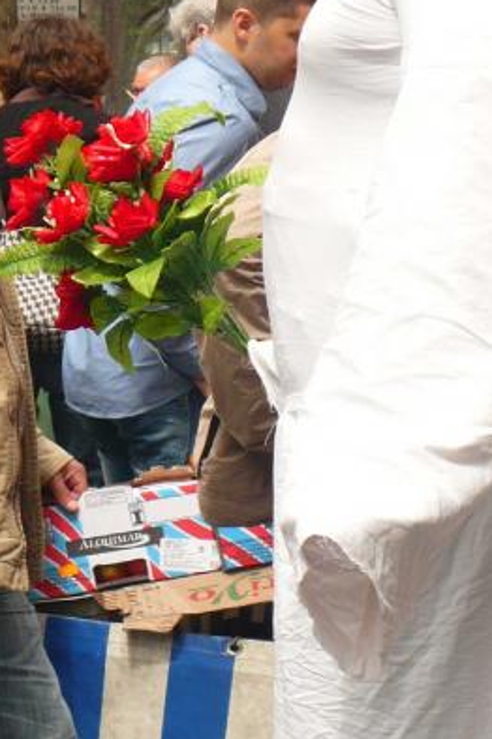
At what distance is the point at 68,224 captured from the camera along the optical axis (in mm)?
3650

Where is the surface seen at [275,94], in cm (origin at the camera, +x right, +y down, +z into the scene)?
(7, -71, 606)

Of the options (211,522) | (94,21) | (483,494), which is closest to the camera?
(483,494)

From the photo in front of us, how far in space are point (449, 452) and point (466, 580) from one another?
0.32 metres

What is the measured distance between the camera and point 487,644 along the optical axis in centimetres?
252

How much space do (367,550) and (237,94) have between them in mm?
3508

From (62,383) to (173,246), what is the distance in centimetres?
279

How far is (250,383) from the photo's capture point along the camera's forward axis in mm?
3932

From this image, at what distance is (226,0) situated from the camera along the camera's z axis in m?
5.62

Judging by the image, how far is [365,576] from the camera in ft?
7.50

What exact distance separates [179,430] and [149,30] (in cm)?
5466

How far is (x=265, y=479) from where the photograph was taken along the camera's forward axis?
4121mm

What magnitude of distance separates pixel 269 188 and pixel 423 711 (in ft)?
2.13

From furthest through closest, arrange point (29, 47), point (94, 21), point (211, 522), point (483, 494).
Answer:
point (94, 21), point (29, 47), point (211, 522), point (483, 494)

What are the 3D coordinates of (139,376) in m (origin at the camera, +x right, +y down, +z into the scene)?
(-0.27, 0.02, 6.09)

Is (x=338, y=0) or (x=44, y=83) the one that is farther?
(x=44, y=83)

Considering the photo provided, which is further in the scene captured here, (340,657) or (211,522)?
(211,522)

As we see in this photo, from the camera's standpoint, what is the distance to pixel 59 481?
4.46 metres

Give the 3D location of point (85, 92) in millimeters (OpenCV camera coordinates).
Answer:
(-465, -801, 6816)

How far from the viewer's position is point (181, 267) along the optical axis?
145 inches

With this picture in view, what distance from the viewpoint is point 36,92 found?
6.82 meters

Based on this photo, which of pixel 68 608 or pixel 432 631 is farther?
pixel 68 608

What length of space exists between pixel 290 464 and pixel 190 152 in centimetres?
294
